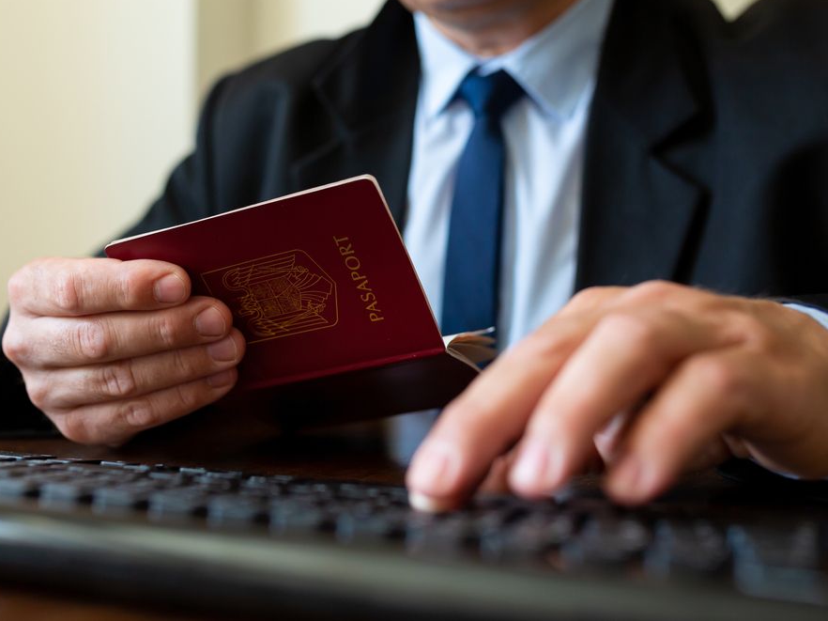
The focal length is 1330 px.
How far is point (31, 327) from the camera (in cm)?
66.2
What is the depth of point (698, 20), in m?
0.958
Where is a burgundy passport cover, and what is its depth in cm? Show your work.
Position in the image: (316, 302)
Edges: (195, 221), (452, 395)
Apparent size = sqrt((452 - 195)^2 + (395 - 221)^2) = 310 px
Actual size ≈ 13.9 cm
Depth = focal length * actual size / apparent size = 1330 * 13.9 / 310 = 59.6 cm
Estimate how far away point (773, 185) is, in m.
0.846
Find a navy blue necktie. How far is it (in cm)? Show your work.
Position in the image: (478, 208)
Edges: (465, 330), (491, 74)
Apparent size = sqrt((491 - 465)^2 + (330 - 74)^2) = 257 px
Actual size ≈ 17.3 cm
Depth = focal length * actual size / apparent size = 1330 * 17.3 / 257 = 89.5 cm
